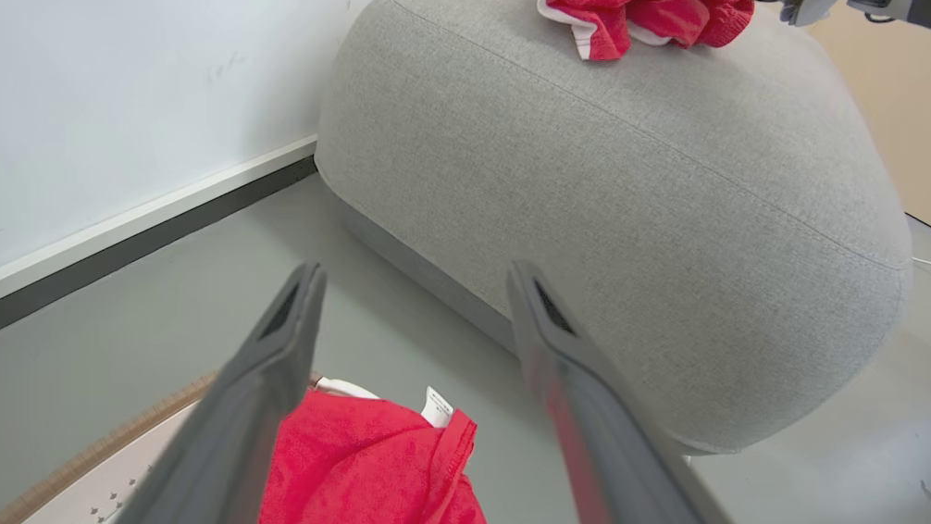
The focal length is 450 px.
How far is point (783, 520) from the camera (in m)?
0.504
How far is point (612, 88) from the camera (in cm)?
37.3
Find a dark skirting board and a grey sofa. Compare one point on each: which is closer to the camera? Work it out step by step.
Dark skirting board: at (92, 268), depth: about 48.8 cm
Grey sofa: at (617, 164), depth: about 35.9 cm
Depths: 35.9 < 48.8
Closer to the camera: grey sofa
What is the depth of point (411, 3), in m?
0.436
